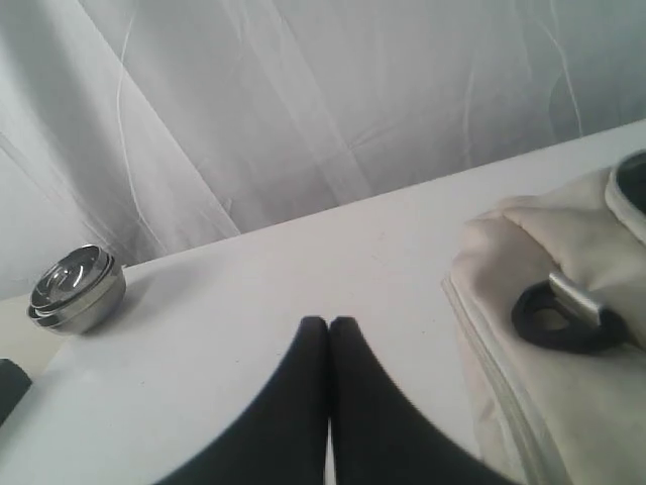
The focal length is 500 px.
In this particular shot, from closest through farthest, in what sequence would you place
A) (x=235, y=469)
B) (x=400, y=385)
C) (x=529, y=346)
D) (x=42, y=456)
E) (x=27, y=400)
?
(x=235, y=469) → (x=529, y=346) → (x=400, y=385) → (x=42, y=456) → (x=27, y=400)

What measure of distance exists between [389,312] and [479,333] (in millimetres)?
324

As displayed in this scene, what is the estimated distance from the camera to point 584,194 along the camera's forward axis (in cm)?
24.8

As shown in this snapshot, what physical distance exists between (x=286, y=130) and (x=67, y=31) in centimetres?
34.8

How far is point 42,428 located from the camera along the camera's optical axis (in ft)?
1.924

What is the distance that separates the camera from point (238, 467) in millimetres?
62

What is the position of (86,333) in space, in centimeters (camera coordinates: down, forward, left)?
(17.0, 75.3, 35.4)

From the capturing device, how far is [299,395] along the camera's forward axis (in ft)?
0.267

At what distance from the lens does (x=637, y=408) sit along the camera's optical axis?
14.1 cm

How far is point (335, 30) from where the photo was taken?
0.670m

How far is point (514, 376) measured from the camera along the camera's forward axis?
172 millimetres

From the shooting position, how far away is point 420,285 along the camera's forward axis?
0.538 m

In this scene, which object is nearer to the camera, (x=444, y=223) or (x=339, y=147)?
(x=444, y=223)

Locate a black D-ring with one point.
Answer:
(555, 317)

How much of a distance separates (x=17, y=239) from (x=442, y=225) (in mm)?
866

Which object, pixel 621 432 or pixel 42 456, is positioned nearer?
pixel 621 432

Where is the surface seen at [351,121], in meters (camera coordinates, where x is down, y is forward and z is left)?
(-0.148, 0.746, -0.045)

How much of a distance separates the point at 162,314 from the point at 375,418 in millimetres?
688
